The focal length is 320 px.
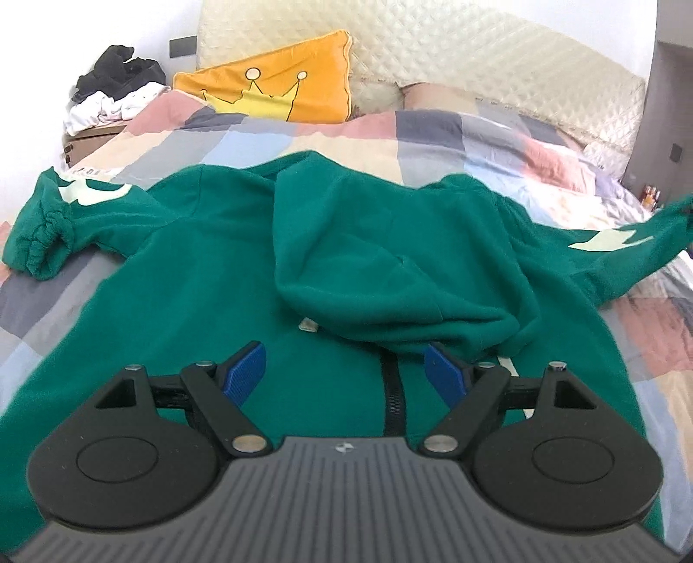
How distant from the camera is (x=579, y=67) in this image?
76.2cm

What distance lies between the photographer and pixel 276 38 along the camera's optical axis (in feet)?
2.894

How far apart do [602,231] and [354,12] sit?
3.169 feet

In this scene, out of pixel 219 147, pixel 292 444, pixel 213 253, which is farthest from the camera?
pixel 219 147

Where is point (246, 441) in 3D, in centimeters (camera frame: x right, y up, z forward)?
(-2.2, -3.6, 6.1)

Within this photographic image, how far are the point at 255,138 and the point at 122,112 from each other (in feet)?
2.194

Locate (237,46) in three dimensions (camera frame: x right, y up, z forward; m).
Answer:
(-0.391, 0.811, 0.905)

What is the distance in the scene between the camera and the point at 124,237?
0.984ft

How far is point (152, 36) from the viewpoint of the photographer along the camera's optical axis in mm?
964

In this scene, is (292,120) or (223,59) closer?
(292,120)

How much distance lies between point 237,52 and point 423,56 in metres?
0.645

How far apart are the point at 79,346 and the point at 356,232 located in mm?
297

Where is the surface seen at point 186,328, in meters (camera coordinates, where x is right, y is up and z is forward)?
(-0.127, -0.043, 0.234)

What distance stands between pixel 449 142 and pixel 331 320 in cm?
63.4

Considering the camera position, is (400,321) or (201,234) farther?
(201,234)

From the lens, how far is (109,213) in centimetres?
32.8

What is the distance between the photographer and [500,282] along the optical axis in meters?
0.299

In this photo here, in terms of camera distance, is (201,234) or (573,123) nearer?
(201,234)

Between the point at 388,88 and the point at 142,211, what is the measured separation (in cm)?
88.1

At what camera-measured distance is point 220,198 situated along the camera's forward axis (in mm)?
400

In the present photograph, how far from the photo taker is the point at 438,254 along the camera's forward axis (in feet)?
1.059

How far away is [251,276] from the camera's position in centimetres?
30.0

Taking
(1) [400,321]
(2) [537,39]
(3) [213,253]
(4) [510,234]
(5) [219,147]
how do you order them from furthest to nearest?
(2) [537,39] → (5) [219,147] → (4) [510,234] → (3) [213,253] → (1) [400,321]
